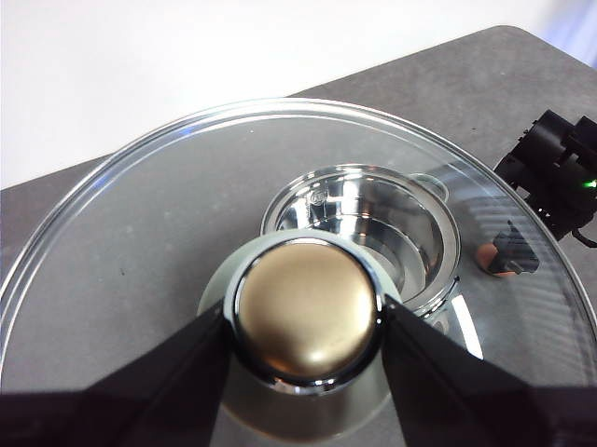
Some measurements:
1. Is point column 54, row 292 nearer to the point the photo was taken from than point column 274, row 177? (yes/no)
Yes
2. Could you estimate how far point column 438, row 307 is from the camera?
0.468 m
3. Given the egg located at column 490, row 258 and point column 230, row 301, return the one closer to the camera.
Point column 230, row 301
